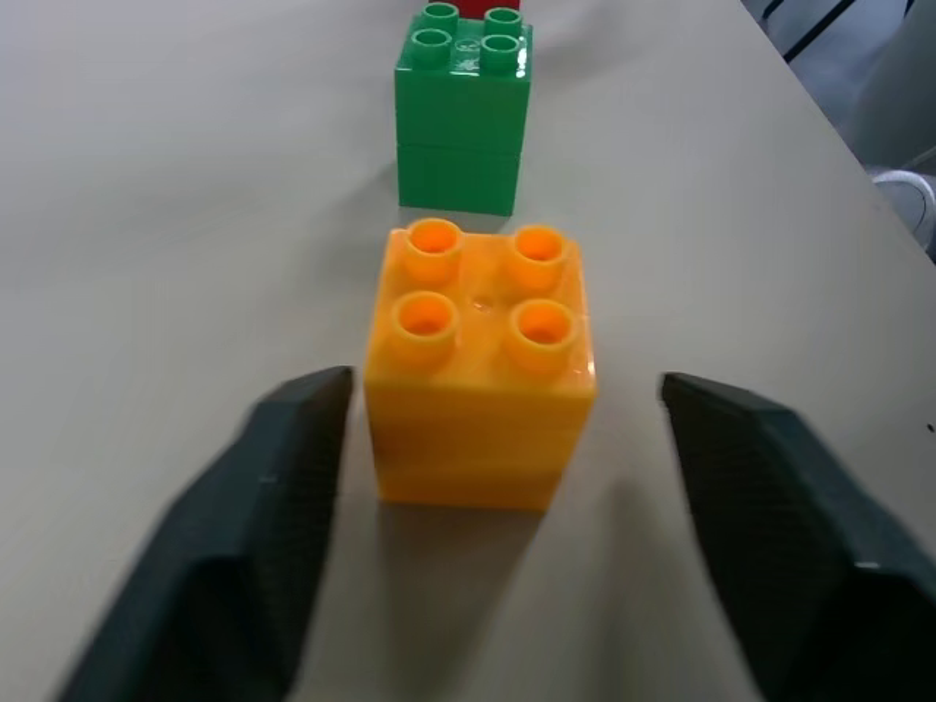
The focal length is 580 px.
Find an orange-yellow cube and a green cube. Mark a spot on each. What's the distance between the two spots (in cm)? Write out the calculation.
Orange-yellow cube: at (480, 367), depth ~ 7.9 cm
Green cube: at (461, 126), depth ~ 14.0 cm
Offset in the image plane ~ 5.7 cm
Depth offset = 14.0 - 7.9 = 6.1 cm
Straight-line distance = sqrt(offset in the image plane**2 + depth offset**2) = sqrt(5.7**2 + 6.1**2) = 8.3 cm
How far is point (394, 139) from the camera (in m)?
0.18
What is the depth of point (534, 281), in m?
0.09
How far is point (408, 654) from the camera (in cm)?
8.5
